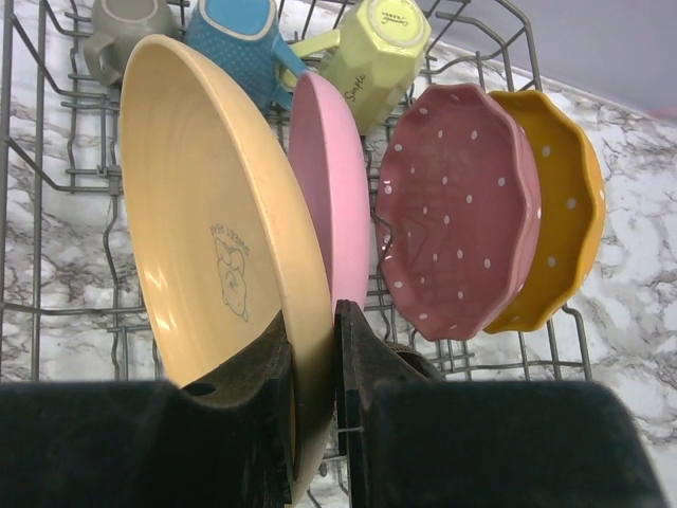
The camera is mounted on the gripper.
how far away is pixel [496, 85] from the camera in this shot
Tell me briefly. Pixel [496, 85] sits about 50.1 centimetres away.
hey which is further back, the pink plate at [333, 201] or pixel [226, 77]
Tell me briefly. That's the pink plate at [333, 201].
Tell me the distance from the viewpoint to pixel [518, 130]. Tell me briefly. Maybe 24.4 centimetres.
From this vantage point, how far off is pixel [199, 188]? Tell me briefly. That's 20.5 centimetres.
Depth estimate for pixel [279, 364], please. Tell me briefly. The depth is 9.0 centimetres.
